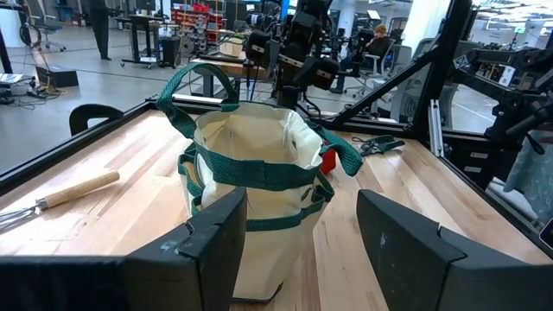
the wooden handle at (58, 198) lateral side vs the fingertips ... left
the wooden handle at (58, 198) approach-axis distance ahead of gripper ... 8.8 in
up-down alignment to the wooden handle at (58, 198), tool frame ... 4.6 in down
